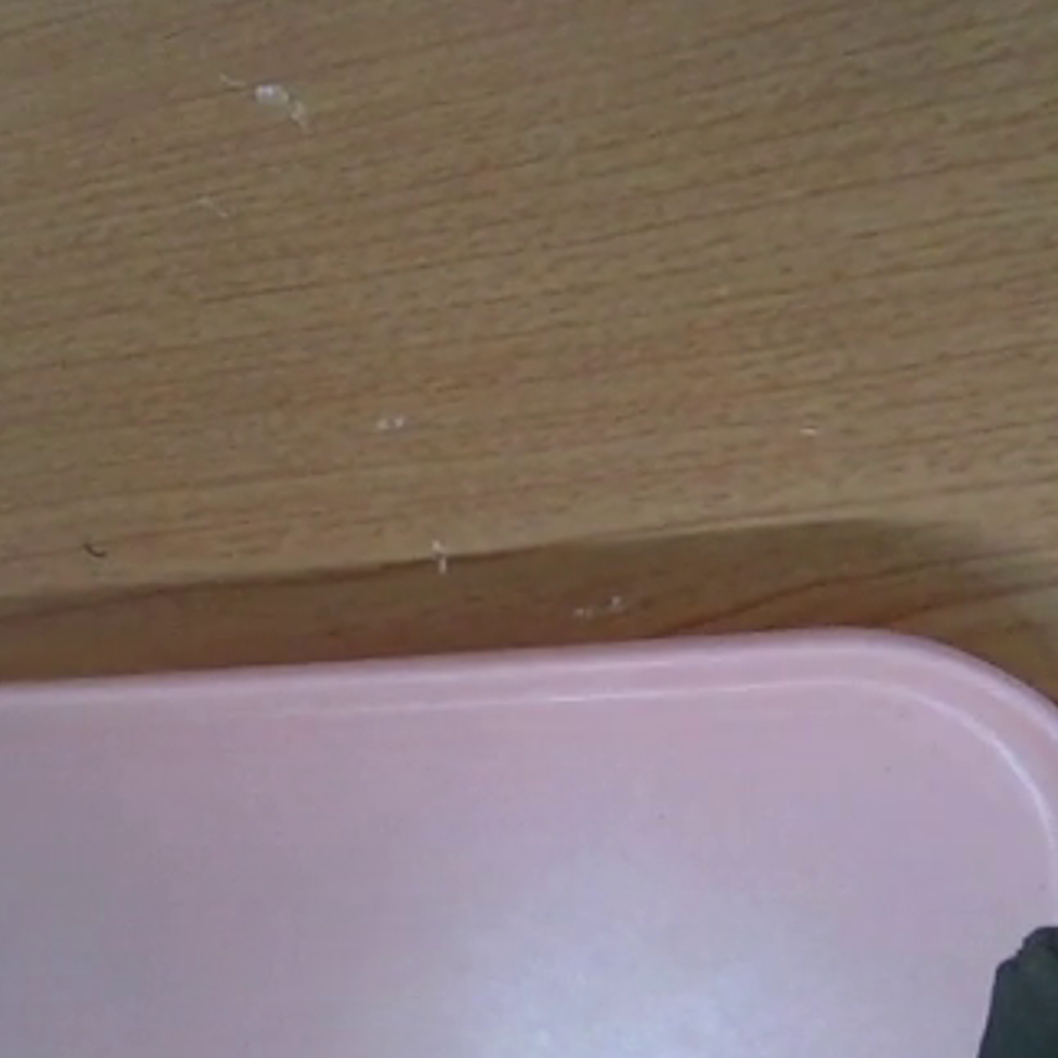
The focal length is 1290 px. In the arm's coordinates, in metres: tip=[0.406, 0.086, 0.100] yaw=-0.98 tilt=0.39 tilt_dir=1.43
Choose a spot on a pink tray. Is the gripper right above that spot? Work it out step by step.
Pink tray: at (522, 987)
Spot straight below the gripper: (562, 681)
Offset right in the picture ≈ -0.006 m
Offset up in the picture ≈ -0.050 m
Picture right, in the arm's axes = (cos(yaw), sin(yaw)) = (cos(-0.98), sin(-0.98)) = (0.557, -0.830)
Picture up, in the arm's axes = (-sin(yaw), cos(yaw)) = (0.830, 0.557)
Move = offset right * picture right + offset up * picture up = -0.006 * (0.557, -0.830) + (-0.050) * (0.830, 0.557) = (-0.045, -0.023) m
New position = tip + move = (0.406, 0.086) + (-0.045, -0.023) = (0.361, 0.063) m
Length of the move = sqrt((-0.045)^2 + (-0.023)^2) = 0.051 m
Lined up (within 0.02 m)? 0.051 >= 0.02, so no
